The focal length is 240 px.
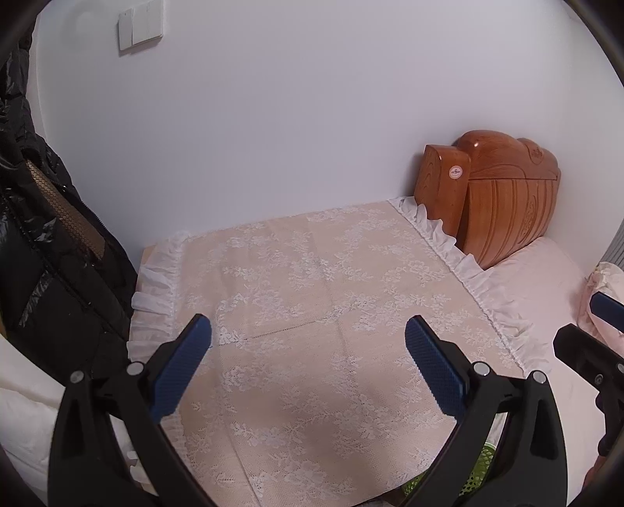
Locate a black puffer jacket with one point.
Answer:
[42, 249]

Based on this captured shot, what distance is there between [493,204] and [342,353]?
0.720 metres

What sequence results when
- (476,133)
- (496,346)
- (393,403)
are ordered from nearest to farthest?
(393,403) → (496,346) → (476,133)

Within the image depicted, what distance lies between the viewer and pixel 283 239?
53.0 cm

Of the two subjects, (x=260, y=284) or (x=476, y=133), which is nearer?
(x=260, y=284)

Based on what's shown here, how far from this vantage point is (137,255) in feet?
1.681

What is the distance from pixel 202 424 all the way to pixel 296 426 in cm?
13.1

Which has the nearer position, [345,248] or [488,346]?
[488,346]

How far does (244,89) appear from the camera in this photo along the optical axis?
37.8 centimetres

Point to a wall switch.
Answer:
(140, 27)

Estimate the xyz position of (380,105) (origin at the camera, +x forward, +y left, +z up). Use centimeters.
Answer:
(47.4, -17.5, 35.5)

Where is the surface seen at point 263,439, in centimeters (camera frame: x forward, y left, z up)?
(24.3, 5.7, -24.2)

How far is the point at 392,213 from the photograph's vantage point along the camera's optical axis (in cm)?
61.3

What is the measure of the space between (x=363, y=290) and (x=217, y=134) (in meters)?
0.422

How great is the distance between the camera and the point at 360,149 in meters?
0.538

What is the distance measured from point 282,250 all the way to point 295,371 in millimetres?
258

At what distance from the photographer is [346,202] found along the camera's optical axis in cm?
62.6

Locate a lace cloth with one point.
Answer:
[312,281]

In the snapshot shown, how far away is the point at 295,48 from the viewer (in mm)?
347

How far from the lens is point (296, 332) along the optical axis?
0.370 m
